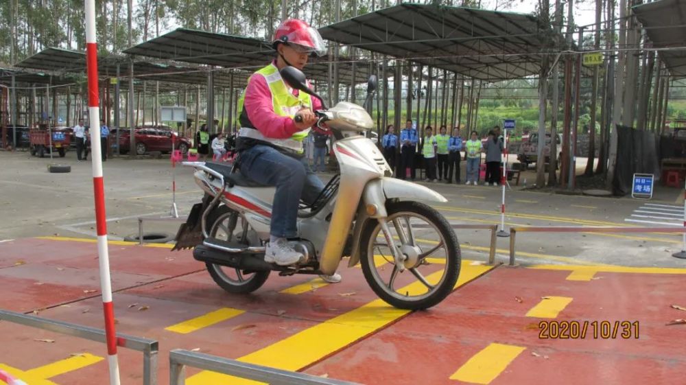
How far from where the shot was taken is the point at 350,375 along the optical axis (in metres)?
3.00

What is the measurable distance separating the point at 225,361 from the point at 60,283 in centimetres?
391

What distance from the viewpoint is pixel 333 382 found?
177 centimetres

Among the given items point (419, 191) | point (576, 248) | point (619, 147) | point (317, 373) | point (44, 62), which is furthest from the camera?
point (44, 62)

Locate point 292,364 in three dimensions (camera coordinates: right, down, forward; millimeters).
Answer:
(-280, 956, 3141)

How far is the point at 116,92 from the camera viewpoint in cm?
2733

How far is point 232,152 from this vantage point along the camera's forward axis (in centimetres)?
1850

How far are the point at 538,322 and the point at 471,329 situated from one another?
487 mm

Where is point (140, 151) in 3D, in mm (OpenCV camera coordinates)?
(-10279, -2094, 28766)

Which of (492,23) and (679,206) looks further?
(492,23)

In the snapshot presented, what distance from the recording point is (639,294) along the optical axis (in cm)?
448

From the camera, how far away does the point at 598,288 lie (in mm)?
4684

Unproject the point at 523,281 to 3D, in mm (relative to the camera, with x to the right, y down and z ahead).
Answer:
(1615, 791, 5051)

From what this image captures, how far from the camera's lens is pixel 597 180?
1673 centimetres

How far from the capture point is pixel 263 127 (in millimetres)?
3975

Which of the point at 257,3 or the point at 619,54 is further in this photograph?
the point at 257,3

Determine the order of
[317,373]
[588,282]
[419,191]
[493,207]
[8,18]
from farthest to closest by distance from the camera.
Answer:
[8,18] > [493,207] > [588,282] > [419,191] > [317,373]

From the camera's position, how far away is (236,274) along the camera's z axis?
16.3 feet

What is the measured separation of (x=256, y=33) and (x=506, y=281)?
136ft

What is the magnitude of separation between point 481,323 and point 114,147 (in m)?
27.4

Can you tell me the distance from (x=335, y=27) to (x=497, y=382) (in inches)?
620

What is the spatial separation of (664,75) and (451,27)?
14995mm
